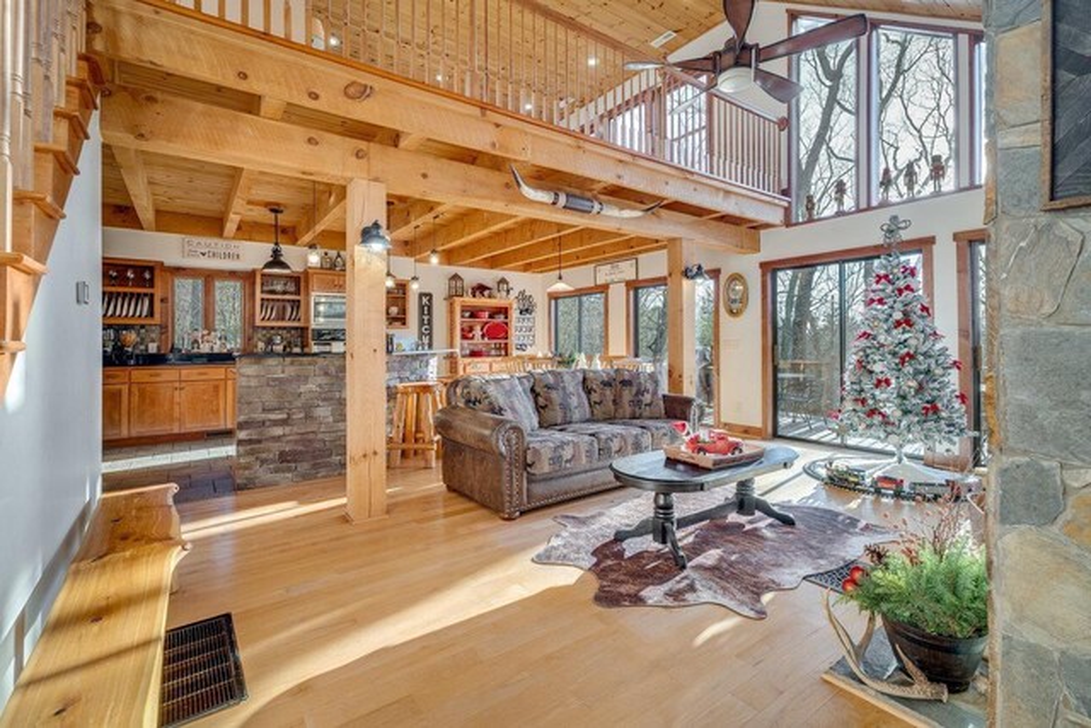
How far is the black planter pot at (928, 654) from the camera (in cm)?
177.1
